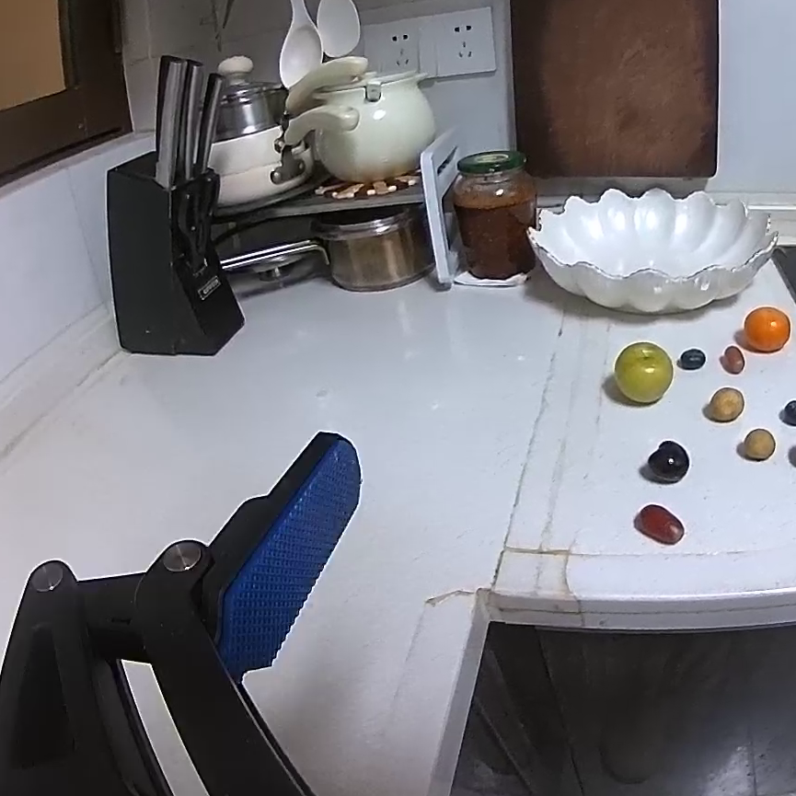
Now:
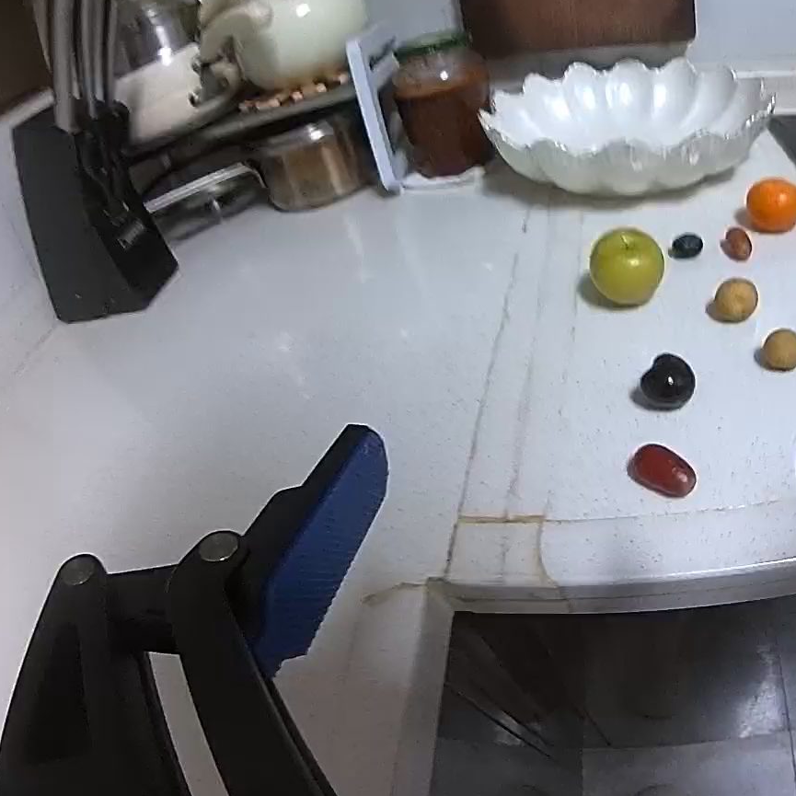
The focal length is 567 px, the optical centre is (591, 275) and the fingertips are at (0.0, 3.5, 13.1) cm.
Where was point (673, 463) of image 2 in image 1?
[669, 519]
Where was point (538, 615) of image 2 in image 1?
[555, 629]
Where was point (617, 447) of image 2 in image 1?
[627, 505]
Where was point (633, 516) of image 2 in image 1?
[636, 555]
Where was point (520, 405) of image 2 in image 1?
[555, 470]
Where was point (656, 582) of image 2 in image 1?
[652, 600]
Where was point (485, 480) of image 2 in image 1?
[526, 521]
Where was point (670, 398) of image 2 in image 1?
[669, 473]
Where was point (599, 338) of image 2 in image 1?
[618, 425]
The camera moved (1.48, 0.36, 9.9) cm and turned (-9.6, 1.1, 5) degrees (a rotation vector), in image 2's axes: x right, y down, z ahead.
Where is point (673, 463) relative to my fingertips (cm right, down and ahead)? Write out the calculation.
Same point in image 1: (669, 519)
Lens distortion: too large to triangulate
Depth by eye ≈ 24.6 cm
Right of the camera ≈ 3.7 cm
Down from the camera ≈ 8.6 cm
From the fingertips = (right, down, depth) - fingertips = (3.7, 8.6, 24.6) - (0.0, 3.5, 13.1) = (3.7, 5.1, 11.5) cm
Between the fingers? no
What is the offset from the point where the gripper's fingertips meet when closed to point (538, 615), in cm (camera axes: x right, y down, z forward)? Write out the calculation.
Same point in image 1: (555, 629)
Lens distortion: too large to triangulate
Depth by eye ≈ 25.1 cm
Right of the camera ≈ -2.7 cm
Down from the camera ≈ 17.3 cm
From the fingertips = (right, down, depth) - fingertips = (-2.7, 17.3, 25.1) - (0.0, 3.5, 13.1) = (-2.7, 13.8, 12.0) cm
Between the fingers? no
